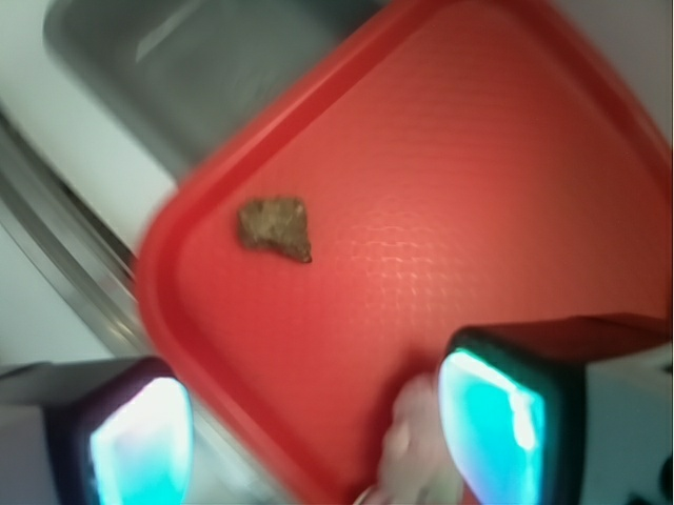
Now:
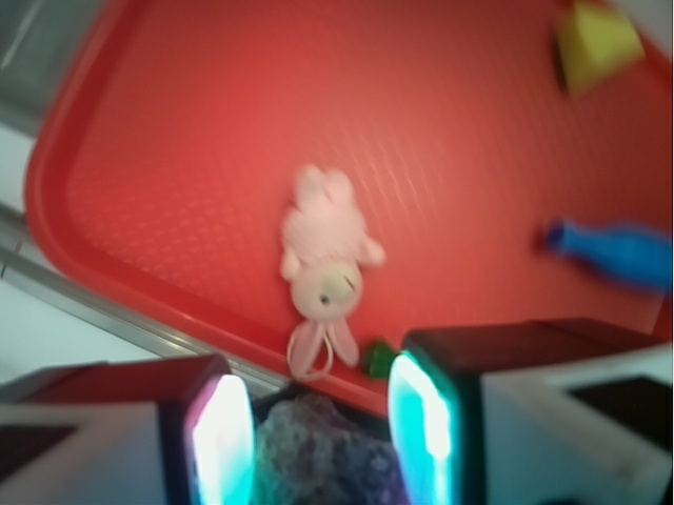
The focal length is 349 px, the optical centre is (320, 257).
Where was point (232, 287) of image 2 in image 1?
[310, 415]
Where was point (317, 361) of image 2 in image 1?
out of view
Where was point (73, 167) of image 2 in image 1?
[201, 227]
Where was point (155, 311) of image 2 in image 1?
[228, 417]
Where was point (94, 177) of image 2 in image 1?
[219, 247]
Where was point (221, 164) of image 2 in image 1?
[352, 291]
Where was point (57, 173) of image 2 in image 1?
[183, 228]
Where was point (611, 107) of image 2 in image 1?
out of view
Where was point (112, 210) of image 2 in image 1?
[223, 289]
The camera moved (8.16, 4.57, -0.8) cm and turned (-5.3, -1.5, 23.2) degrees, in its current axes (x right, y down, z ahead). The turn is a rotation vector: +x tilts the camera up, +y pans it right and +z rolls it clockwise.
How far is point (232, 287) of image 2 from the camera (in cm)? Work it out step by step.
Match in image 1: (310, 415)
Lens distortion: small
Without the rotation = (310, 415) rotated by (5.3, 1.5, -23.2) degrees = (374, 368)
Disparity in x = 374 − 232 = 142 px
Pixels from centre = 374 − 320 = 54 px
Depth = (focal length × move right − pixels from centre × move ahead) / disparity = (349 × 8.16 − 54 × (-0.8)) / 142 = (2847.84 − (-43.2)) / 142 = 2891.04 / 142 = 20.4 cm
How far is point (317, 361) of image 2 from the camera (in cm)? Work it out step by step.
Match in image 1: out of view, so can't triangulate
Depth ≈ 19.0 cm
